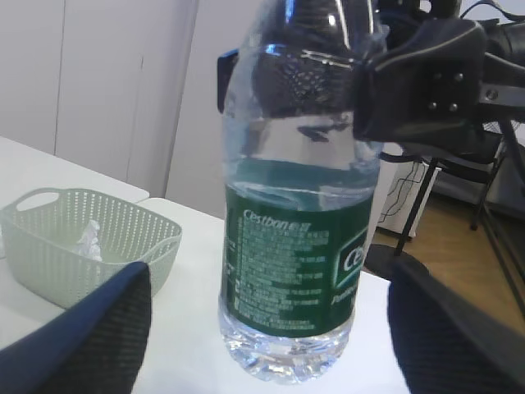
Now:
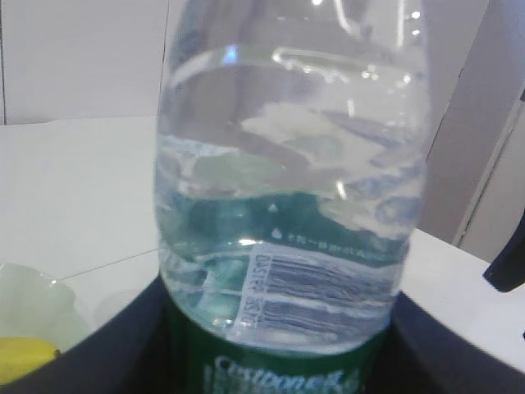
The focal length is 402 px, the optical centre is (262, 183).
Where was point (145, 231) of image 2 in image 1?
out of view
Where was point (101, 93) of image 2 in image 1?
out of view
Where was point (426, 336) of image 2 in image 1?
on the gripper
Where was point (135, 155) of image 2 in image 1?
out of view
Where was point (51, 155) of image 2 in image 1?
out of view
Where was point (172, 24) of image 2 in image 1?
out of view
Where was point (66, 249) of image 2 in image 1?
out of view
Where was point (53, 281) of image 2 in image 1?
out of view
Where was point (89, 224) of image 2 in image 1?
out of view
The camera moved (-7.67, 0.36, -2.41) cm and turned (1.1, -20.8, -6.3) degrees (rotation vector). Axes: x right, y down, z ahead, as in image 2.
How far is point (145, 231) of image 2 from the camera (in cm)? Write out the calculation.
In image 1: out of view, so can't triangulate
Estimated depth ≈ 62.8 cm
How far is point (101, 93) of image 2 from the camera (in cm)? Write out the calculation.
In image 1: out of view, so can't triangulate
Estimated depth ≈ 103.8 cm
